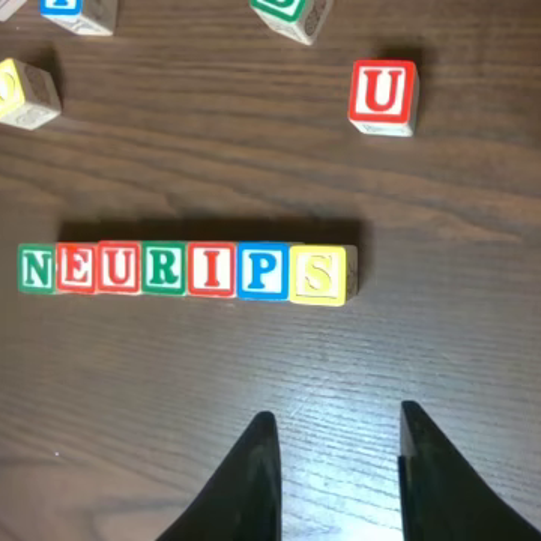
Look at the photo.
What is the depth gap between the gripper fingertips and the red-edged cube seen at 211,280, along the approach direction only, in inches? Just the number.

6.6

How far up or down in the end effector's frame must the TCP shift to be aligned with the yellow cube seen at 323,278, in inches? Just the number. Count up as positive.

-1.5

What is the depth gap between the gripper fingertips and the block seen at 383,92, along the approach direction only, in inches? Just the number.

7.0

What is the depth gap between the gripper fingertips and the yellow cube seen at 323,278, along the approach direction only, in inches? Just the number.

6.0

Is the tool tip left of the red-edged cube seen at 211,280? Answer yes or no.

no

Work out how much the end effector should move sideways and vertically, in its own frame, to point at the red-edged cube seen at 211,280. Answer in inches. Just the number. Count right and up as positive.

(-2.5, -1.8)

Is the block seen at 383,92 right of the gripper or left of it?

right

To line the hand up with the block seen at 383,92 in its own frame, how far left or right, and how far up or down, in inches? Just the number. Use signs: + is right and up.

(1.1, 2.0)

